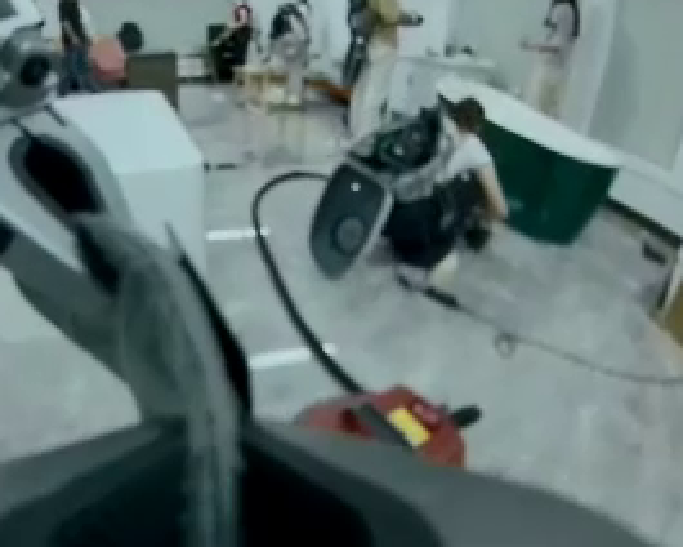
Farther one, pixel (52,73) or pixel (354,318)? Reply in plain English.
Pixel (354,318) is the farther one.
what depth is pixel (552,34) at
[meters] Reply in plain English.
I'd estimate 2.97 meters.
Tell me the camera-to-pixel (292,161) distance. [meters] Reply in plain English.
Maybe 2.87 meters.
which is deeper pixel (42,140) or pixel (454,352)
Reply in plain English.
Pixel (454,352) is deeper.
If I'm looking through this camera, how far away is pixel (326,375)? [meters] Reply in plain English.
1.22 meters from the camera.
